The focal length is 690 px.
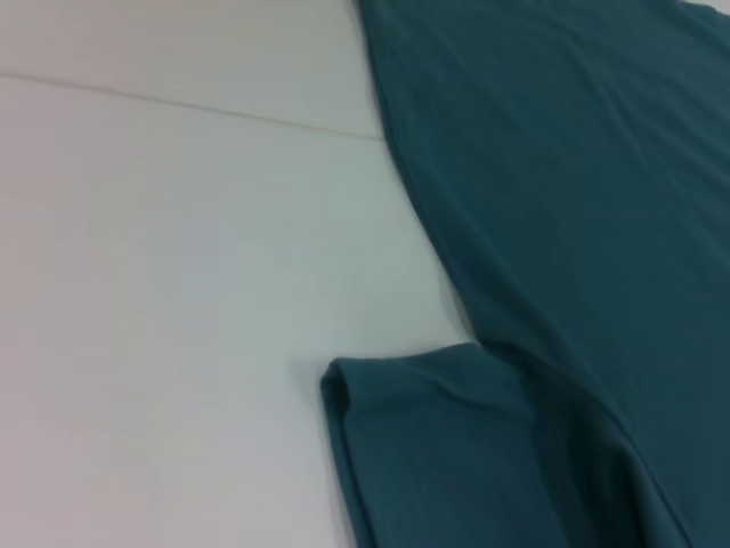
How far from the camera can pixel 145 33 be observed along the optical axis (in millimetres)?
342

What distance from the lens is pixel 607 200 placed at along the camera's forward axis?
1.216ft

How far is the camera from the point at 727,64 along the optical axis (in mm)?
568

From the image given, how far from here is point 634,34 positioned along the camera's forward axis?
54.5 centimetres

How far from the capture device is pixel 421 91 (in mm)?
387

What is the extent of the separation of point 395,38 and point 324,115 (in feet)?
0.34

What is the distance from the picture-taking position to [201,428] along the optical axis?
21.2cm

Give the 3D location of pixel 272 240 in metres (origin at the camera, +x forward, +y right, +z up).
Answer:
(0.277, -0.034, 0.015)

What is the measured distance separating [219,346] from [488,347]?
0.10 meters

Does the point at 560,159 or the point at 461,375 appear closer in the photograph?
the point at 461,375

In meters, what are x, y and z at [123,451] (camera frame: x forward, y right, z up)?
(0.200, -0.067, -0.049)

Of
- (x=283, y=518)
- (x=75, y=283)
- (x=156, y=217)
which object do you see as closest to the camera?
(x=283, y=518)

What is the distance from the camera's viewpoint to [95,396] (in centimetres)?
20.9

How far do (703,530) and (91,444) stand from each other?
0.20 m

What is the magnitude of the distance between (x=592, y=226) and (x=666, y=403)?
0.10m

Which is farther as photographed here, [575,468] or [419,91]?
[419,91]

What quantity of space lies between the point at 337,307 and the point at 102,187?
0.10m

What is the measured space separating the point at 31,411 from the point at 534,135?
29.7 centimetres

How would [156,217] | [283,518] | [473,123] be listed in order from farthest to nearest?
[473,123], [156,217], [283,518]

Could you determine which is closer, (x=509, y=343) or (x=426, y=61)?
(x=509, y=343)

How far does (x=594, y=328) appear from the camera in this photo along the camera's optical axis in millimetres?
298

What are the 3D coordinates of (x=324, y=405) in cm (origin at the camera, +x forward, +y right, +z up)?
(23.2, -1.1, -4.2)

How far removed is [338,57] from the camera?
1.275ft
